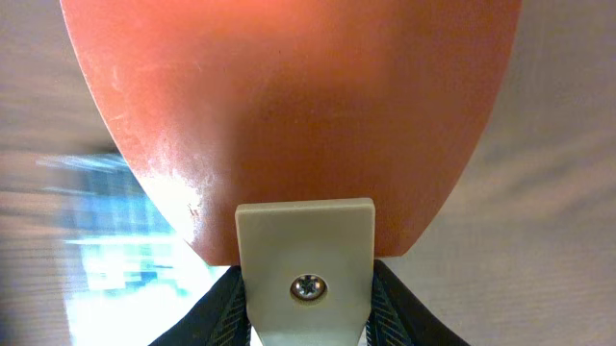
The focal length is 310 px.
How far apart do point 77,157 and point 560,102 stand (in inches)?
11.00

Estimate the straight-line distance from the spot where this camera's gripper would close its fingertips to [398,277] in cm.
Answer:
11.4

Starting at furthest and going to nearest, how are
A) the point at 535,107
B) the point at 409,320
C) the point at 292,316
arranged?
the point at 535,107 > the point at 292,316 > the point at 409,320

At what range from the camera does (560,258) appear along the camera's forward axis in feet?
0.601

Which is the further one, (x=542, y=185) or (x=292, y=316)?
(x=542, y=185)

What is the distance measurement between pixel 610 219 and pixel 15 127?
353 mm

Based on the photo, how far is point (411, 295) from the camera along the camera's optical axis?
7.3 centimetres

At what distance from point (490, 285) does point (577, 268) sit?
51 millimetres

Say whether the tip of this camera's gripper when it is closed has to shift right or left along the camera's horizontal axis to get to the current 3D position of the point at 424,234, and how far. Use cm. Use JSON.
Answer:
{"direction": "right", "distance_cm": 7.1}

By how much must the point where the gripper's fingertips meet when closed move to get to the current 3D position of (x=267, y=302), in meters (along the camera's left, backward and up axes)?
(0.010, 0.010, -0.001)

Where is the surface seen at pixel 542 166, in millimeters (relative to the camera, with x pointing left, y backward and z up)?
(-135, -176, 3)

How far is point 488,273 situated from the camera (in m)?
0.186

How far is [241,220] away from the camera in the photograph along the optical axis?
0.079m

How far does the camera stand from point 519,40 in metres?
0.167

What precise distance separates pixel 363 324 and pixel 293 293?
0.072ft

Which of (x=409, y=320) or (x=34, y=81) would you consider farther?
(x=34, y=81)

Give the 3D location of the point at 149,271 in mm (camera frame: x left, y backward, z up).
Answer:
(97, -194, -63)

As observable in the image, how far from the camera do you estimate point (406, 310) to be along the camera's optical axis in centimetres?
6.6

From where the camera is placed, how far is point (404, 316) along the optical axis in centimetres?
6.4

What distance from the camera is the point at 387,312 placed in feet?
0.230

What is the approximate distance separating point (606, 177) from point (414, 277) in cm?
12.2

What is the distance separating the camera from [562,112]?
0.171 m

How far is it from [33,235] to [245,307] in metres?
0.187

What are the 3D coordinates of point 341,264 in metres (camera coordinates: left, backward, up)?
(-0.009, -0.082, -0.025)

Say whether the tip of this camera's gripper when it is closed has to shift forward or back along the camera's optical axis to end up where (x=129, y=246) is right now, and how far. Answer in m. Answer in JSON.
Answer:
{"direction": "forward", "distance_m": 0.098}

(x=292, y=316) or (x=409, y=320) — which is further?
(x=292, y=316)

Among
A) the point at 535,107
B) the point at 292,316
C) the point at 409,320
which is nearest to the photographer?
the point at 409,320
